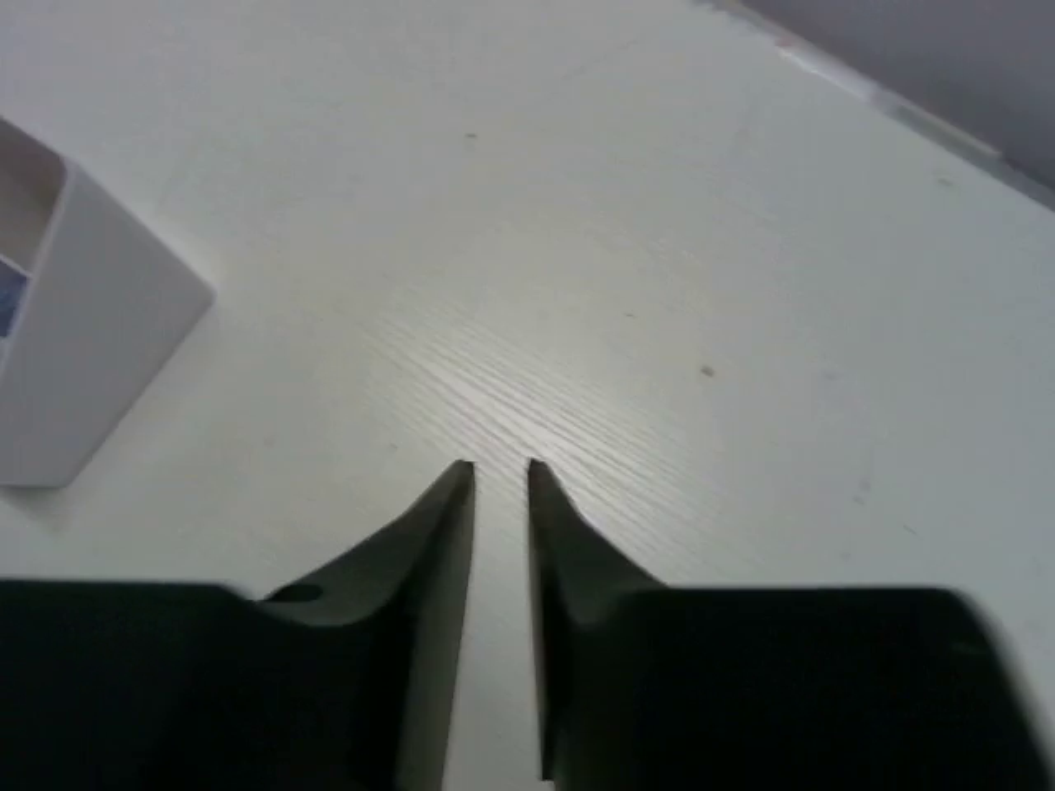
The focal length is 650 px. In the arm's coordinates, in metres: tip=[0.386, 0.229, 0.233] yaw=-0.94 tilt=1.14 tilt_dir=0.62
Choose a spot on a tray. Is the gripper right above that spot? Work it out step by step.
Tray: at (91, 330)
Spot straight below the gripper: (508, 530)
Error right in the picture ≈ -0.198 m
Error up in the picture ≈ 0.088 m
Picture right, in the arm's axes = (cos(yaw), sin(yaw)) = (cos(-0.94), sin(-0.94)) = (0.590, -0.808)
Picture up, in the arm's axes = (-sin(yaw), cos(yaw)) = (0.808, 0.590)
Move = error right × picture right + error up × picture up = -0.198 × (0.590, -0.808) + 0.088 × (0.808, 0.590) = (-0.046, 0.212) m
Goal = tip + move = (0.386, 0.229) + (-0.046, 0.212) = (0.340, 0.441) m
Distance to move = √((-0.046)² + 0.212²) = 0.217 m
Lined up (within 0.02 m)? 0.217 ≥ 0.02, so no
